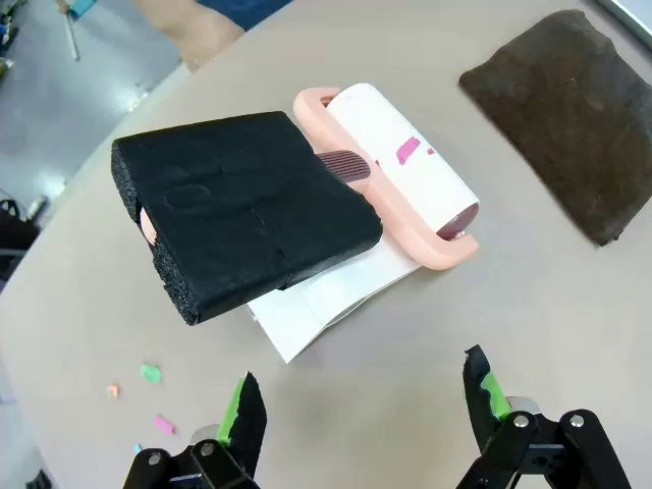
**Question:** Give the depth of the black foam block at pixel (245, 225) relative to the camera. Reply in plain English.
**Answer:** I'd estimate 0.128m.

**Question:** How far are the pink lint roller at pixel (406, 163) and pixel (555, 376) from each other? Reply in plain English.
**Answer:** 0.175m

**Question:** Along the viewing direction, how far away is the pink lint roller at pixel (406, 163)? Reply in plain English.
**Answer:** About 0.194m from the camera.

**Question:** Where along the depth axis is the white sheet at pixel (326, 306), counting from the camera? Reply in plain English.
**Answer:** I'd estimate 0.162m.

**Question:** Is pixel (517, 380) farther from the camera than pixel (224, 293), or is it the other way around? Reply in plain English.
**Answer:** Pixel (517, 380) lies farther out.

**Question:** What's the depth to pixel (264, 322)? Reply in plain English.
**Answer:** Looks like 0.240m.

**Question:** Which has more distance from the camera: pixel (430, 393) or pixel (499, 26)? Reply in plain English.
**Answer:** Pixel (499, 26) is farther.

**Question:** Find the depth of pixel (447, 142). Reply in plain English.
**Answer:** Pixel (447, 142) sits about 0.251m away.

